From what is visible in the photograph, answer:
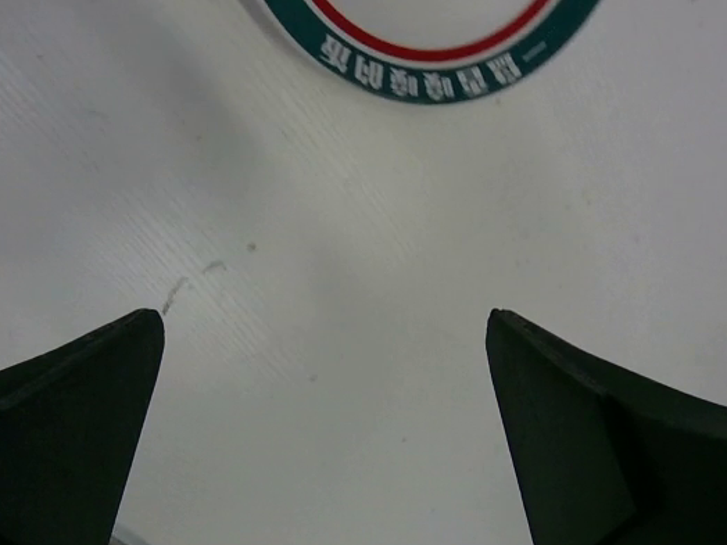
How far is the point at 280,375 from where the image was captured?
313mm

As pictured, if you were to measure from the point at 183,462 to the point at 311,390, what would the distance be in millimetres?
85

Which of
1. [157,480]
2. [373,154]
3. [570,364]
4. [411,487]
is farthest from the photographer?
[411,487]

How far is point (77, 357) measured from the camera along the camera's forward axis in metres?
0.105

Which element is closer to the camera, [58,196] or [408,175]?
[58,196]

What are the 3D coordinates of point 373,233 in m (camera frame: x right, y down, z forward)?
(0.005, -0.021, 0.298)

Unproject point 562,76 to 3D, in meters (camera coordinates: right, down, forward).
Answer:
(0.110, -0.108, 0.300)

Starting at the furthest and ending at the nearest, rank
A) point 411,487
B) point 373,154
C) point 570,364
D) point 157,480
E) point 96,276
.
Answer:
point 411,487
point 157,480
point 373,154
point 96,276
point 570,364

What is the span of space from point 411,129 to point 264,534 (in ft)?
0.889

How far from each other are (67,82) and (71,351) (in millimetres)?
164

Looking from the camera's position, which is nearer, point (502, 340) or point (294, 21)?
point (502, 340)

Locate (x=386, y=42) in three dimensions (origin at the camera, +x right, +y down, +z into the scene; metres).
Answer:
(0.011, -0.109, 0.255)

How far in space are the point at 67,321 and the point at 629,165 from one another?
33.0 centimetres

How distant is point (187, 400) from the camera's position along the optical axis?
0.300 meters

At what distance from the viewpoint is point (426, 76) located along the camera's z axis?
0.262 metres

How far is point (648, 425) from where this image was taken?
75mm

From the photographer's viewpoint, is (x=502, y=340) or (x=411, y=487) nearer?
(x=502, y=340)

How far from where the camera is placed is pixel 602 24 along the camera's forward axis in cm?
29.6

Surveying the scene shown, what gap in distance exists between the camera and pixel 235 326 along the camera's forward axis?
292 mm

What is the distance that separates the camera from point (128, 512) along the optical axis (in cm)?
31.4

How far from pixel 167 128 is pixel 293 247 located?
0.283 feet

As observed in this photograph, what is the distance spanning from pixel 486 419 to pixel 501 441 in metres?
0.027

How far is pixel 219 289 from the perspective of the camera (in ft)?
0.923
